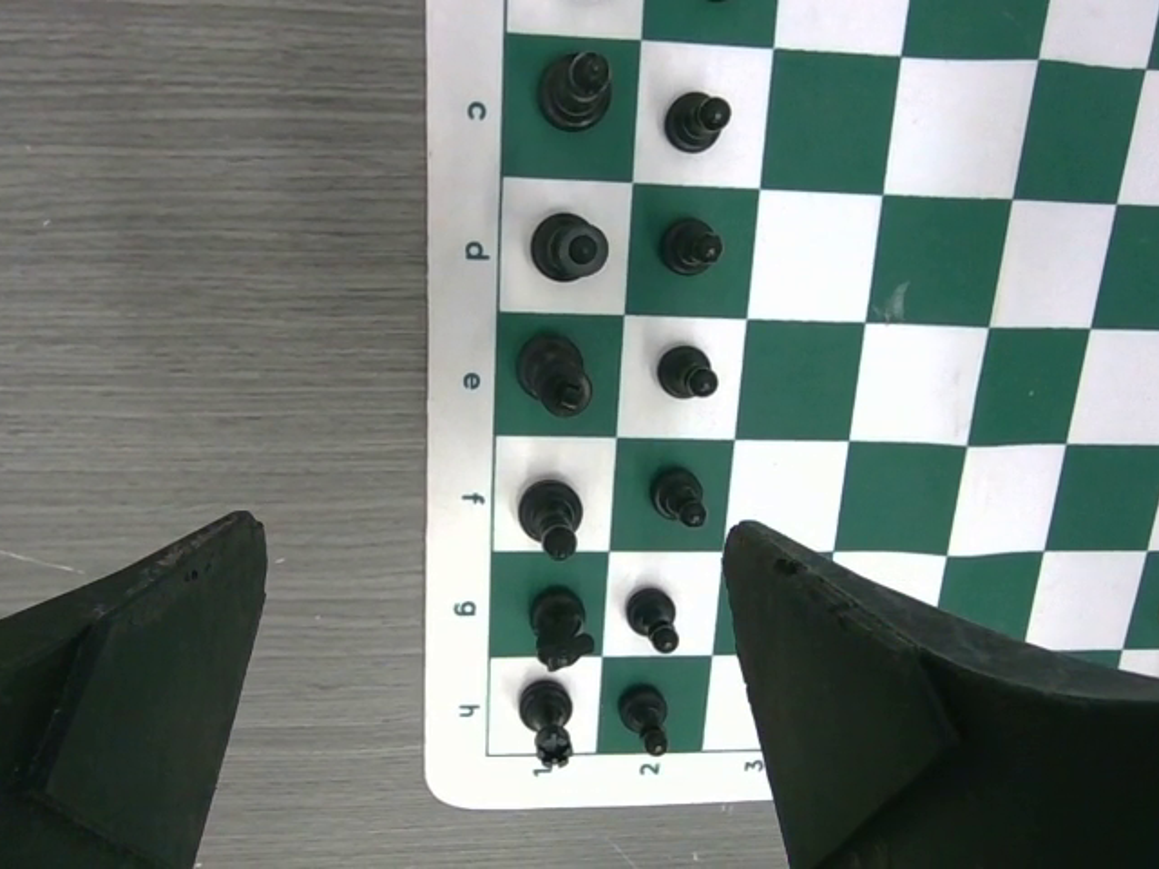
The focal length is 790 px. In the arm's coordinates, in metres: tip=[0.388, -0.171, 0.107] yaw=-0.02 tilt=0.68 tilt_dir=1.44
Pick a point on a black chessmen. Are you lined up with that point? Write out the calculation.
Black chessmen: at (576, 76)
Spot straight below the gripper: (469, 441)
Offset right in the picture ≈ 0.024 m
Offset up in the picture ≈ 0.095 m
Picture right, in the arm's axes = (cos(yaw), sin(yaw)) = (cos(-0.02), sin(-0.02)) = (1.000, -0.020)
Picture up, in the arm's axes = (-sin(yaw), cos(yaw)) = (0.020, 1.000)
Move = offset right × picture right + offset up × picture up = 0.024 × (1.000, -0.020) + 0.095 × (0.020, 1.000) = (0.026, 0.095) m
New position = tip + move = (0.388, -0.171) + (0.026, 0.095) = (0.414, -0.076) m
Distance to move = √(0.026² + 0.095²) = 0.098 m
Lined up (within 0.02 m)? 0.098 ≥ 0.02, so no
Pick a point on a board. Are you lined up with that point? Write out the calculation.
Board: at (977, 317)
Spot straight below the gripper: (469, 441)
Offset right in the picture ≈ 0.154 m
Offset up in the picture ≈ 0.037 m
Picture right, in the arm's axes = (cos(yaw), sin(yaw)) = (cos(-0.02), sin(-0.02)) = (1.000, -0.020)
Picture up, in the arm's axes = (-sin(yaw), cos(yaw)) = (0.020, 1.000)
Move = offset right × picture right + offset up × picture up = 0.154 × (1.000, -0.020) + 0.037 × (0.020, 1.000) = (0.155, 0.034) m
New position = tip + move = (0.388, -0.171) + (0.155, 0.034) = (0.543, -0.137) m
Distance to move = √(0.155² + 0.034²) = 0.159 m
Lined up (within 0.02 m)? 0.159 ≥ 0.02, so no
